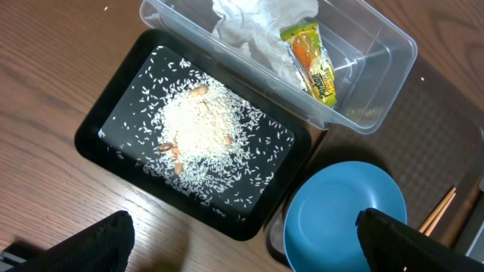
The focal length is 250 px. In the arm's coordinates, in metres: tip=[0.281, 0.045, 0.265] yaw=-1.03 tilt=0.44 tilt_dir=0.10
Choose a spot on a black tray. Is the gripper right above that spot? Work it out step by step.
Black tray: at (239, 229)
Where the gripper would land: (206, 148)
Error right in the picture ≈ 0.050 m
Error up in the picture ≈ -0.125 m
Picture right, in the arm's axes = (cos(yaw), sin(yaw)) = (cos(-1.03), sin(-1.03)) = (0.515, -0.857)
Picture up, in the arm's axes = (-sin(yaw), cos(yaw)) = (0.857, 0.515)
Move = error right × picture right + error up × picture up = 0.050 × (0.515, -0.857) + (-0.125) × (0.857, 0.515) = (-0.081, -0.107) m
Target = tip + move = (0.281, 0.045) + (-0.081, -0.107) = (0.200, -0.062) m
Distance to move = √((-0.081)² + (-0.107)²) = 0.134 m
Lined up (within 0.02 m)? 0.134 ≥ 0.02, so no
